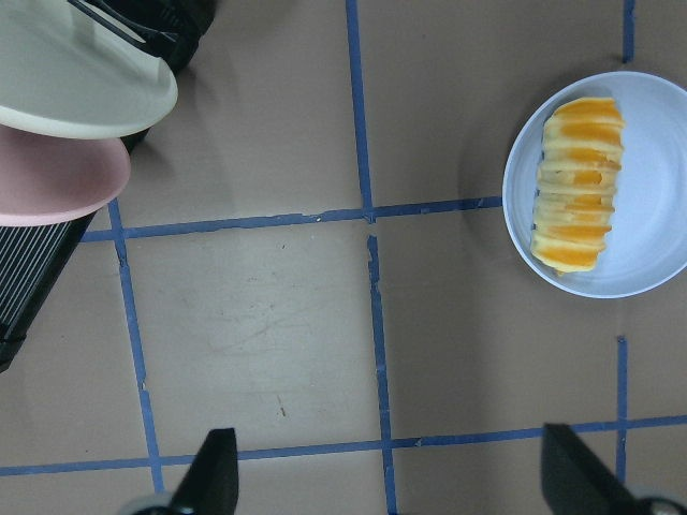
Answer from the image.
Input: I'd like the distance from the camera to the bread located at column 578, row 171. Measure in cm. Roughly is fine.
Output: Around 42 centimetres.
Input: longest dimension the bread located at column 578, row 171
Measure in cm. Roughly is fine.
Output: Around 15 centimetres.
